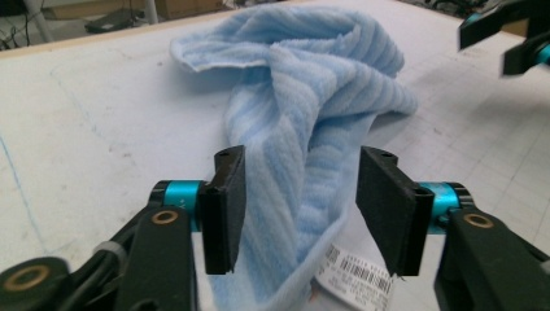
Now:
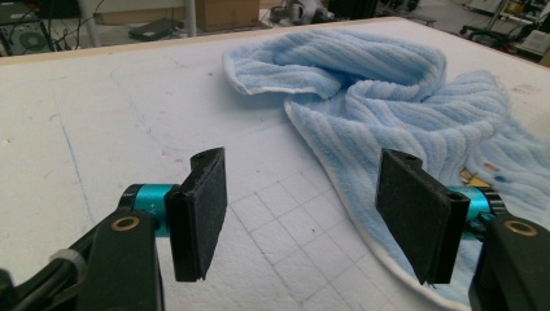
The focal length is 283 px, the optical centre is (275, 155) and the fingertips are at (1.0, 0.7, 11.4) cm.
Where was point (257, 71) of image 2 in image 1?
[205, 50]
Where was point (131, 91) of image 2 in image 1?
[75, 88]
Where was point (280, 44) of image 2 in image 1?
[229, 26]
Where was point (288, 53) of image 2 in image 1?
[238, 34]
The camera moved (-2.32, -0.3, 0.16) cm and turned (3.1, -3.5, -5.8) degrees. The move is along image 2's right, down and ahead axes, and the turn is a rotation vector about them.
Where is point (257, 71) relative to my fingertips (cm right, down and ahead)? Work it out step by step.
Same point in image 1: (205, 50)
Lens distortion: small
Corrected for the turn = (205, 50) rotated by (-3.1, 3.5, 5.8) degrees = (234, 63)
Parallax in x = 234 - 257 = -23 px
Pixels from centre = 234 - 275 = -41 px
Depth = (focal length × move right - pixels from centre × move ahead) / parallax = (283 × (-2.32) - (-41) × 0.16) / (-23) = (-656.56 - (-6.56)) / (-23) = -650 / (-23) = 28.3 cm
Right of the camera = (x - centre x) × depth / focal length = (257 - 275) × 28.3 / 283 = -1.8 cm
Down from the camera = (y - centre y) × depth / focal length = (71 - 155) × 28.3 / 283 = -8.4 cm
From the fingertips = (right, down, depth) - fingertips = (-1.8, -8.4, 28.3) - (1.0, 0.7, 11.4) = (-2.8, -9.1, 16.9) cm
Between the fingers? no
